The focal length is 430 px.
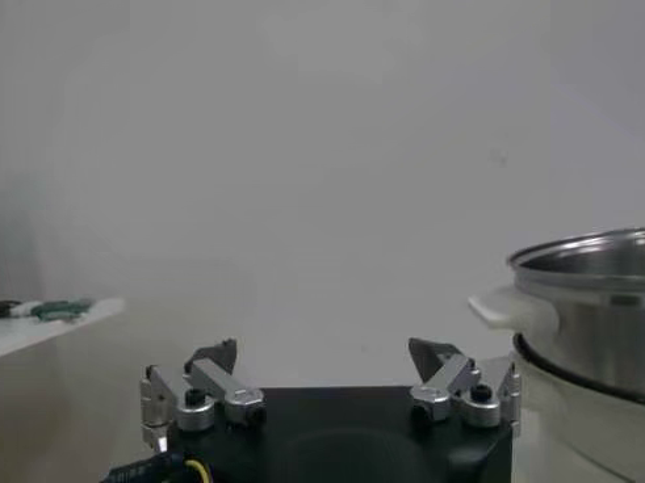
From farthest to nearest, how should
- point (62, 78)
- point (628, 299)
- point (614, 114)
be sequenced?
1. point (62, 78)
2. point (614, 114)
3. point (628, 299)

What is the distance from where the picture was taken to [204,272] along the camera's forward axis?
2.341ft

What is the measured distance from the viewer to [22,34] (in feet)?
2.389

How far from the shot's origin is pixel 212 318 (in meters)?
0.718

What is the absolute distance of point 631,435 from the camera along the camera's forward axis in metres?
0.262

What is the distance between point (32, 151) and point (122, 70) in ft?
0.740

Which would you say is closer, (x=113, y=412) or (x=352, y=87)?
(x=352, y=87)

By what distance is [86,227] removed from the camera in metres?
0.738

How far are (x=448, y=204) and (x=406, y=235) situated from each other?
0.252ft

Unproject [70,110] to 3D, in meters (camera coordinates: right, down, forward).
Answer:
(-0.439, -0.227, 0.726)

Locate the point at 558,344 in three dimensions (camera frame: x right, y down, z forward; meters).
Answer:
(0.159, 0.069, 0.296)

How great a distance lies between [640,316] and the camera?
24.3cm

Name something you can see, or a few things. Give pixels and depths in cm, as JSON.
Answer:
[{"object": "steamer", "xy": [627, 328], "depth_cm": 25.0}]

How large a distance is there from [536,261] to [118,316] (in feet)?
2.160

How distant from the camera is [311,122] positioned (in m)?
0.670

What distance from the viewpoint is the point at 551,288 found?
0.293m

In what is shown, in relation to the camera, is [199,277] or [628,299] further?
[199,277]

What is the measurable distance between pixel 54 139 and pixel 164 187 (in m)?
0.226
